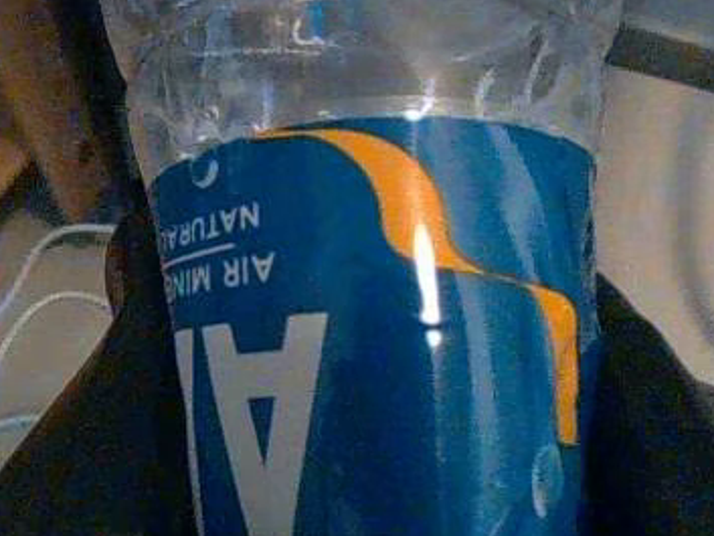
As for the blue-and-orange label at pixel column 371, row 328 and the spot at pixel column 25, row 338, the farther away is the spot at pixel column 25, row 338.
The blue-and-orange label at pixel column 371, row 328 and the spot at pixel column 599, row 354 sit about 2.3 centimetres from each other.
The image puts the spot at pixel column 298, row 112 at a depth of 6.1 centimetres.
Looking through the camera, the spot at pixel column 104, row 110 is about 66.7 centimetres away.
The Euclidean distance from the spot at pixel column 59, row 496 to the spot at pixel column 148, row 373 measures 1.2 centimetres.
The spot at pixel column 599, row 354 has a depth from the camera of 7.0 centimetres.
